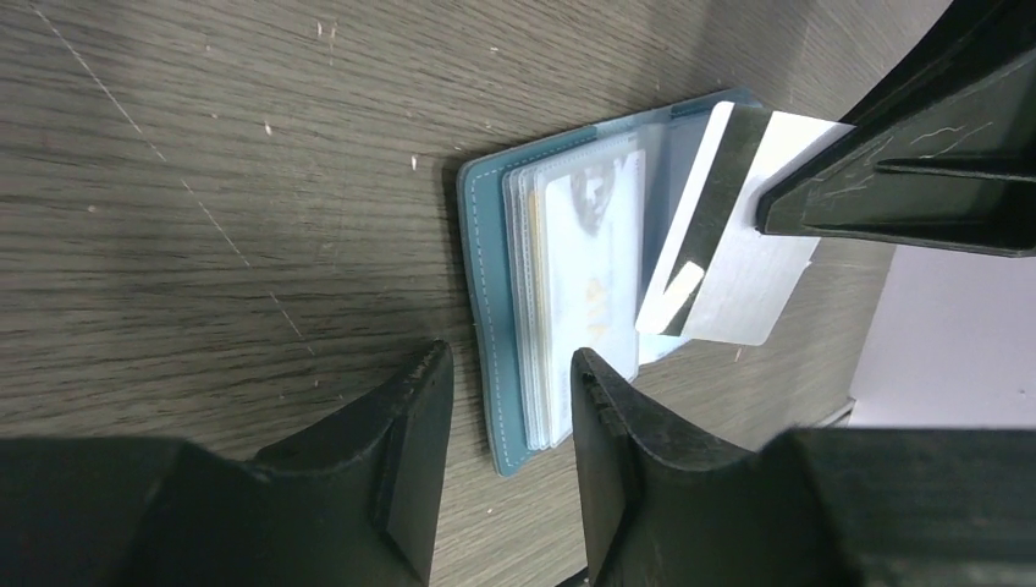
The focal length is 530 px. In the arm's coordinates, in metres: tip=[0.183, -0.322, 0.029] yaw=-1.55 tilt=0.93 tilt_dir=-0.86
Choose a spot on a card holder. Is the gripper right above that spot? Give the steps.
Card holder: at (484, 174)
Where the gripper would land: (491, 352)
Offset right in the image ≈ -0.002 m
Offset up in the image ≈ 0.051 m
Image right, in the arm's axes = (cos(yaw), sin(yaw)) = (cos(-1.55), sin(-1.55)) = (0.021, -1.000)
Image up, in the arm's axes = (-sin(yaw), cos(yaw)) = (1.000, 0.021)
Move = offset right × image right + offset up × image up = -0.002 × (0.021, -1.000) + 0.051 × (1.000, 0.021) = (0.051, 0.003) m
Target = tip + move = (0.183, -0.322) + (0.051, 0.003) = (0.234, -0.319) m
Length of the move = √(0.051² + 0.003²) = 0.051 m
Lined up (within 0.02 m)? 0.051 ≥ 0.02, so no
